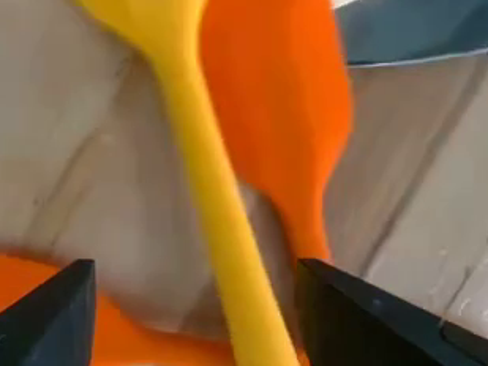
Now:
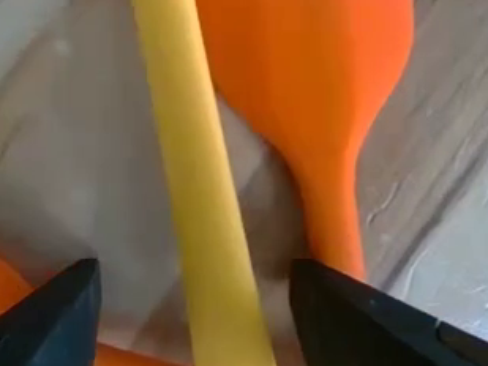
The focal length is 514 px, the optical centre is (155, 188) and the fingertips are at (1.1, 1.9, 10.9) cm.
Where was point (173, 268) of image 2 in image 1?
[204, 273]
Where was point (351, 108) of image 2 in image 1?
[314, 164]
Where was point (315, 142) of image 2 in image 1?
[292, 186]
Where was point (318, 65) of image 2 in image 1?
[289, 137]
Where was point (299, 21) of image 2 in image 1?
[273, 109]
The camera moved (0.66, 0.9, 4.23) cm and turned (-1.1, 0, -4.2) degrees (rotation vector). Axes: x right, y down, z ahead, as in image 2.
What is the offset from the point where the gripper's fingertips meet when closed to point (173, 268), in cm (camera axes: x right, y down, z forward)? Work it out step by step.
Same point in image 1: (204, 273)
Lens distortion: too large to triangulate
Depth by eye: about 11.0 cm
Right of the camera = (x - centre x) * depth / focal length = (173 - 155) * 11.0 / 514 = 0.4 cm
Down from the camera = (y - centre y) * depth / focal length = (268 - 188) * 11.0 / 514 = 1.7 cm
From the fingertips = (right, down, depth) - fingertips = (0.4, 1.7, 11.0) - (1.1, 1.9, 10.9) = (-0.7, -0.2, 0.1) cm
Between the fingers? yes
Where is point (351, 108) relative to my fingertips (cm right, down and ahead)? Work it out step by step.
Same point in image 1: (314, 164)
Lens distortion: small
With the camera's turn undone = (314, 164) rotated by (1.1, 0, 4.2) degrees = (316, 166)
Parallax in y = 166 - 108 = 58 px
Pixels from centre = 166 - 188 = -22 px
Depth = (focal length * move down - pixels from centre * move ahead) / parallax = (514 * 0.9 - (-22) * 4.23) / 58 = (462.6 - (-93.06)) / 58 = 555.66 / 58 = 9.6 cm
Right of the camera = (x - centre x) * depth / focal length = (351 - 155) * 9.6 / 514 = 3.7 cm
Down from the camera = (y - centre y) * depth / focal length = (108 - 188) * 9.6 / 514 = -1.5 cm
From the fingertips = (right, down, depth) - fingertips = (3.7, -1.5, 9.6) - (1.1, 1.9, 10.9) = (2.6, -3.4, -1.3) cm
Between the fingers? no
